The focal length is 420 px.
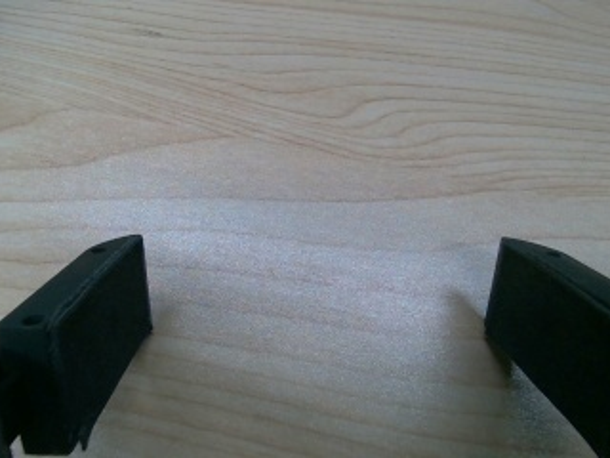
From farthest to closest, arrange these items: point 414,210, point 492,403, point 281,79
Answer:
point 281,79, point 414,210, point 492,403

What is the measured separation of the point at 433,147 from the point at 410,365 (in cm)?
6.7

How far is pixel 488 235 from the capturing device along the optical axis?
11.6 cm

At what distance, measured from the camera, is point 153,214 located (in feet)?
0.37

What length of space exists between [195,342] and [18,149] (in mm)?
84

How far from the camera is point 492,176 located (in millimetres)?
126

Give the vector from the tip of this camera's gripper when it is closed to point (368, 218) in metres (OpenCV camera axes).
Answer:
(0.015, -0.009, 0.004)

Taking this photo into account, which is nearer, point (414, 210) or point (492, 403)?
point (492, 403)

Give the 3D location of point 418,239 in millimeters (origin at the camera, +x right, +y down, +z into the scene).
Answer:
(31, 3, 114)

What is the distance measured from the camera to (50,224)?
0.364ft

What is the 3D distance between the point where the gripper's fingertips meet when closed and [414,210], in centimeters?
3.1

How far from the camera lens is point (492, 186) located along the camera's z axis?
0.12m

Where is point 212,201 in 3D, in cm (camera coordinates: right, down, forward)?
(-2.6, -0.8, 11.7)

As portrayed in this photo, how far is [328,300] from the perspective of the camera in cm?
10.5

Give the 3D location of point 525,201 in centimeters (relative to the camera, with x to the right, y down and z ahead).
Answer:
(6.3, -0.8, 12.2)

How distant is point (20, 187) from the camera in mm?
116

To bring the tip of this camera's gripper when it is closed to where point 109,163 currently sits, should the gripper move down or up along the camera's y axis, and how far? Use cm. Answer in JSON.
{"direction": "up", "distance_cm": 2.6}

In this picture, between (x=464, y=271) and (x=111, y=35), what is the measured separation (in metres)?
0.15

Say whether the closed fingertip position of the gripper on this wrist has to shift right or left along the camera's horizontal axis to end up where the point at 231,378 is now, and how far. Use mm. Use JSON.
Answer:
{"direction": "left", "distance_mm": 19}

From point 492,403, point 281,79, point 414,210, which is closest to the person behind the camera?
point 492,403

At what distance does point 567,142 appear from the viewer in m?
0.13

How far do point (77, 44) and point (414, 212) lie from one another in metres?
0.13

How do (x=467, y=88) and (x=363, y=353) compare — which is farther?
(x=467, y=88)

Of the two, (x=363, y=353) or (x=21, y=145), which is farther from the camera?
(x=21, y=145)

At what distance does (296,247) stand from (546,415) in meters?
0.07

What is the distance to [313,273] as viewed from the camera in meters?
0.11
